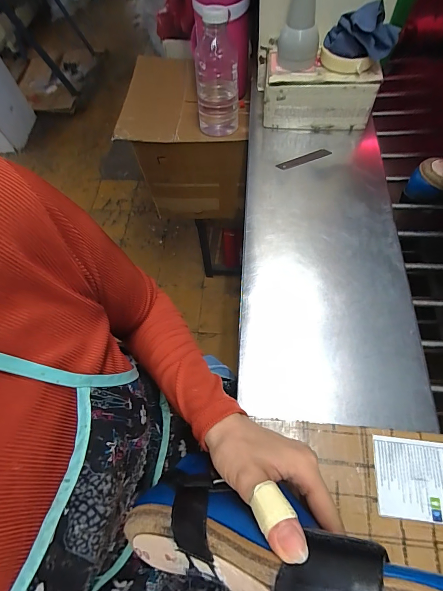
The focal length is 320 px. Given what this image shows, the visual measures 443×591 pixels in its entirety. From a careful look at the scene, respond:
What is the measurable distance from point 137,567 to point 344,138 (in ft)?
2.369

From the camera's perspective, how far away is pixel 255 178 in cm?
56.3

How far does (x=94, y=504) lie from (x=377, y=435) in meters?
0.304

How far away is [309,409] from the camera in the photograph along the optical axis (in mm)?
384

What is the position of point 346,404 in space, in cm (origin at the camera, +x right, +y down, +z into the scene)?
(15.1, 13.1, 38.5)

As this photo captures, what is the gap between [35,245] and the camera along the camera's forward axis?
0.180 m

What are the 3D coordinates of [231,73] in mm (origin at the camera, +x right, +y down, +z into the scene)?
(21, -477, 672)

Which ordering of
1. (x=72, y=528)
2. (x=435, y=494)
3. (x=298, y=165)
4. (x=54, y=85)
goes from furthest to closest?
(x=54, y=85) → (x=298, y=165) → (x=435, y=494) → (x=72, y=528)

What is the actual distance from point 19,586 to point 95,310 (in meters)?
0.156

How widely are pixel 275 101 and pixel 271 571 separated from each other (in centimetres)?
64.0

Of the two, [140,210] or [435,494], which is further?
[140,210]

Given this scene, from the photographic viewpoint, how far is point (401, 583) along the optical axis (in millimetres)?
161

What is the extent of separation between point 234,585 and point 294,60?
691 millimetres

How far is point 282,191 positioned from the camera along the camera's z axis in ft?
1.796

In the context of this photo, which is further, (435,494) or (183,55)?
(183,55)

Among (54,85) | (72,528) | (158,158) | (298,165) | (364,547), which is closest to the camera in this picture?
(364,547)

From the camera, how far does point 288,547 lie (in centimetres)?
17.6

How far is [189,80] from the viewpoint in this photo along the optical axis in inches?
32.01

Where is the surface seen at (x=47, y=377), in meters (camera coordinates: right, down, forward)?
(-0.102, 0.048, 0.188)

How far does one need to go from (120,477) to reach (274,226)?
0.404 metres

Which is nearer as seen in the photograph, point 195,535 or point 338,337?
point 195,535

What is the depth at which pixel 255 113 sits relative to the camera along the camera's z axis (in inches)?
27.37

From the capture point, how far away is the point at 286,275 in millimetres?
467
